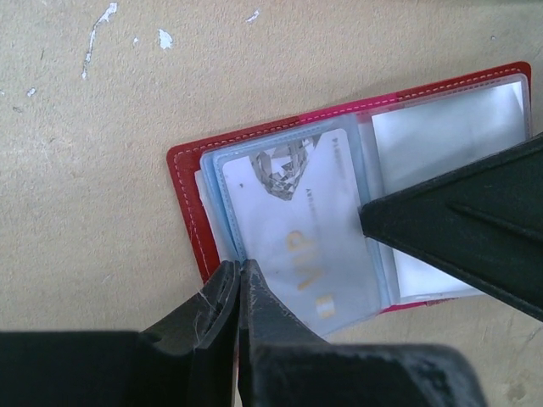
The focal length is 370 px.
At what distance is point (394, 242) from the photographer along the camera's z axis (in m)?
0.147

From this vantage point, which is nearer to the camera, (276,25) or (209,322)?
(209,322)

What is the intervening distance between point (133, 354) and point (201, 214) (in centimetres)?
12.3

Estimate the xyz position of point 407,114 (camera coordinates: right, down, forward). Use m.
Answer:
(0.057, -0.037, 0.154)

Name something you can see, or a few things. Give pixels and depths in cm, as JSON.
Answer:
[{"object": "silver-white credit card", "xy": [293, 229], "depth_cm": 15.4}]

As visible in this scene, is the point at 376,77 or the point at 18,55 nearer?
the point at 18,55

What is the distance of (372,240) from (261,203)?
54 millimetres

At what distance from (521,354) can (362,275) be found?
132 mm

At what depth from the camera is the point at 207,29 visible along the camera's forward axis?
0.144m

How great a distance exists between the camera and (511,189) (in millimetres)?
126

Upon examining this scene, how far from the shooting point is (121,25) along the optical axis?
13.6 cm

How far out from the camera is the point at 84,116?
13.7 centimetres

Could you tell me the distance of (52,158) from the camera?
137mm

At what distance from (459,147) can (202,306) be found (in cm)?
12.7

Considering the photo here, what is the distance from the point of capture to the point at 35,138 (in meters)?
0.134

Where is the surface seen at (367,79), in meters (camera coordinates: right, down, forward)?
(0.043, -0.056, 0.164)

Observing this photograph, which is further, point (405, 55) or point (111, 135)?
point (405, 55)

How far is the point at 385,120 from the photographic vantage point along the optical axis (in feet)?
0.508
